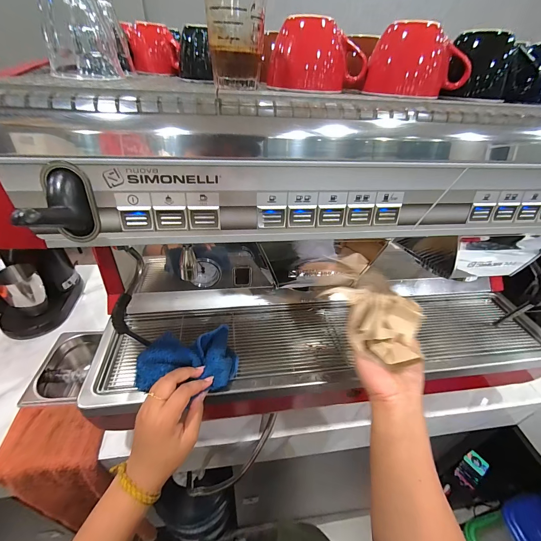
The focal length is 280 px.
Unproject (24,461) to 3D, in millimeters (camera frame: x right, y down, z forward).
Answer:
(-388, 301, 447)

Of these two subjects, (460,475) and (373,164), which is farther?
(460,475)

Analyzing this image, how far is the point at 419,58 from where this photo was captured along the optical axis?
29.5 cm

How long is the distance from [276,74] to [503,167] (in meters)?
0.26

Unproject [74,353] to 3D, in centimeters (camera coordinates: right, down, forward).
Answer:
(-44.6, 19.0, 64.4)

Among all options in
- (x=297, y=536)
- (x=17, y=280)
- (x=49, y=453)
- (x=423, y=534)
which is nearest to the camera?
(x=297, y=536)

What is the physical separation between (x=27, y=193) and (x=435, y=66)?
16.30 inches

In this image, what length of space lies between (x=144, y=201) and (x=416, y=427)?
1.180 feet

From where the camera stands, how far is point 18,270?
60.4 centimetres

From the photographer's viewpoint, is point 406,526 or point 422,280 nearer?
point 406,526

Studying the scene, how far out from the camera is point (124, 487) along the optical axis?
0.32m

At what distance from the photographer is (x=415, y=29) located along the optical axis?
0.29 meters

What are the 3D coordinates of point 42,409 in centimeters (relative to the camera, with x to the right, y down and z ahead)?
(-40.3, 24.5, 50.0)

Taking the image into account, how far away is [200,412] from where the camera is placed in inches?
14.29

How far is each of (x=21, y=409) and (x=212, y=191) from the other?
0.56 metres

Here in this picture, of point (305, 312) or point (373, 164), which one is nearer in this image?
point (373, 164)

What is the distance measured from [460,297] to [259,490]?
854mm

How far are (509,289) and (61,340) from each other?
965 millimetres

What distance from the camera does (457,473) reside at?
97.4 centimetres

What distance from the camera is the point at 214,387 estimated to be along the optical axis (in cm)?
37.8

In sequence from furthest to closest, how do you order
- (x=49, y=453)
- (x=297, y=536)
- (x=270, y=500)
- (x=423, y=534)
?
(x=270, y=500) > (x=49, y=453) > (x=423, y=534) > (x=297, y=536)

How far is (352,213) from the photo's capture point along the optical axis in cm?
28.5

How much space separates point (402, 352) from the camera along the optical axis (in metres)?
0.30
